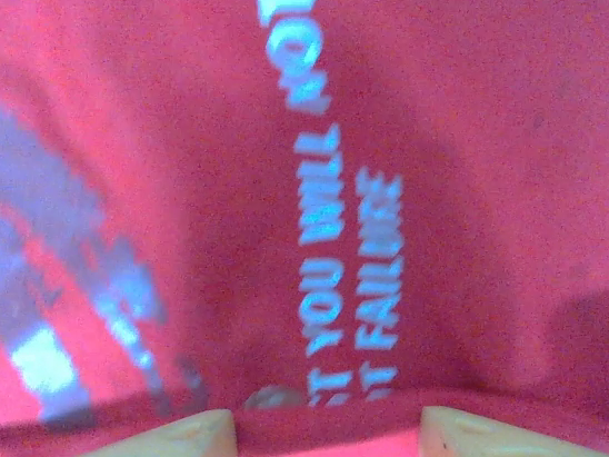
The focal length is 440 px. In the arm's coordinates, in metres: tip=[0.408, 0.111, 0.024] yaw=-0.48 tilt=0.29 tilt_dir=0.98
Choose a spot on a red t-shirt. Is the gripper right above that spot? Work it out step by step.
Red t-shirt: at (380, 208)
Where the gripper would land: (328, 428)
Gap right in the picture ~ 0.010 m
Gap up in the picture ~ 0.047 m
Picture right, in the arm's axes = (cos(yaw), sin(yaw)) = (cos(-0.48), sin(-0.48)) = (0.887, -0.462)
Picture up, in the arm's axes = (-sin(yaw), cos(yaw)) = (0.462, 0.887)
Move = gap right * picture right + gap up * picture up = 0.010 * (0.887, -0.462) + 0.047 * (0.462, 0.887) = (0.031, 0.037) m
Target = tip + move = (0.408, 0.111) + (0.031, 0.037) = (0.439, 0.148) m
Length of the move = sqrt(0.031**2 + 0.037**2) = 0.048 m
Lined up (within 0.02 m)? 0.048 >= 0.02, so no
